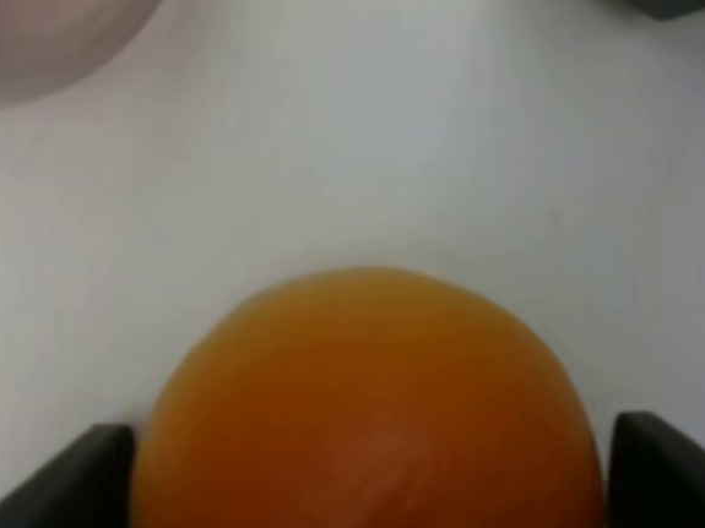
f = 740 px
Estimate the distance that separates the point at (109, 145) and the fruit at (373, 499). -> 2.8 in.
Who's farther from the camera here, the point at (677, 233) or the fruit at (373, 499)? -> The point at (677, 233).
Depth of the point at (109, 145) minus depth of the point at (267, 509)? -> 1.4 in.
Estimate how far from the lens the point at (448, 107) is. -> 4.9 in.
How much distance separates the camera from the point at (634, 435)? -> 4.3 in.
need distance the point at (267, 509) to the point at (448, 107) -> 2.8 in.
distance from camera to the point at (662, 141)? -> 5.0 in.
